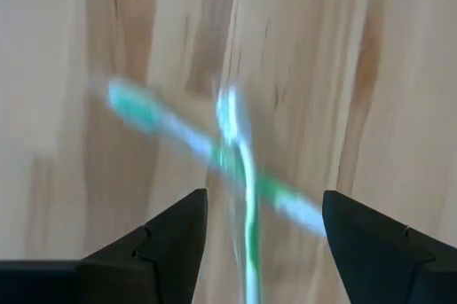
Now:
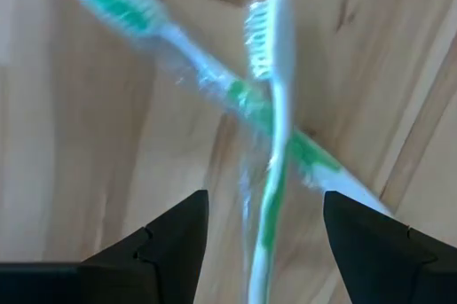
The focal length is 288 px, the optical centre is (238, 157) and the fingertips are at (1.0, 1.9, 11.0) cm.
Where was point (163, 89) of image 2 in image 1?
[166, 158]
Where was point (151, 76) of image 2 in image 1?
[156, 151]
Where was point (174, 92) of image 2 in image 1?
[172, 160]
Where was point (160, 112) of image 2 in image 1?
[164, 174]
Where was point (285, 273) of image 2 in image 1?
[273, 289]
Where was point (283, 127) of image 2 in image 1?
[252, 172]
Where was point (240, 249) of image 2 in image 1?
[234, 274]
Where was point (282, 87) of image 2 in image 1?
[246, 146]
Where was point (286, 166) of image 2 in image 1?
[257, 200]
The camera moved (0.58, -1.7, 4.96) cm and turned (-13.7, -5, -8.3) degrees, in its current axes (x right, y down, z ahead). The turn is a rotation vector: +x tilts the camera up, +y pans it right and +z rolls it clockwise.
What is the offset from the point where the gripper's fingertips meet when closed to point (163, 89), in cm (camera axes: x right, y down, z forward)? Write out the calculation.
Match in image 1: (166, 158)
Lens distortion: small
With the camera's turn undone = (166, 158) rotated by (13.7, 5, 8.3) degrees = (196, 80)
Shift in x = 196 - 163 = 33 px
Pixels from centre = 196 - 238 = -42 px
Depth = (focal length · move right - pixels from centre · move ahead) / shift = (288 · 0.58 - (-42) · 4.96) / 33 = (167.04 - (-208.32)) / 33 = 375.36 / 33 = 11.4 cm
Right of the camera = (x - centre x) · depth / focal length = (163 - 238) · 11.4 / 288 = -3.0 cm
Down from the camera = (y - centre y) · depth / focal length = (89 - 157) · 11.4 / 288 = -2.7 cm
From the fingertips = (right, down, depth) - fingertips = (-3.0, -2.7, 11.4) - (1.0, 1.9, 11.0) = (-4.0, -4.6, 0.4) cm
If I closed now, would that point be between the fingertips? no
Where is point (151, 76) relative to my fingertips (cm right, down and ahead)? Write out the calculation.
Match in image 1: (156, 151)
Lens distortion: small
With the camera's turn undone = (156, 151) rotated by (13.7, 5, 8.3) degrees = (187, 71)
Shift in x = 187 - 151 = 36 px
Pixels from centre = 187 - 238 = -51 px
Depth = (focal length · move right - pixels from centre · move ahead) / shift = (288 · 0.58 - (-51) · 4.96) / 36 = (167.04 - (-252.96)) / 36 = 420 / 36 = 11.7 cm
Right of the camera = (x - centre x) · depth / focal length = (151 - 238) · 11.7 / 288 = -3.5 cm
Down from the camera = (y - centre y) · depth / focal length = (76 - 157) · 11.7 / 288 = -3.3 cm
From the fingertips = (right, down, depth) - fingertips = (-3.5, -3.3, 11.7) - (1.0, 1.9, 11.0) = (-4.5, -5.2, 0.7) cm
If I closed now, would that point be between the fingertips? no
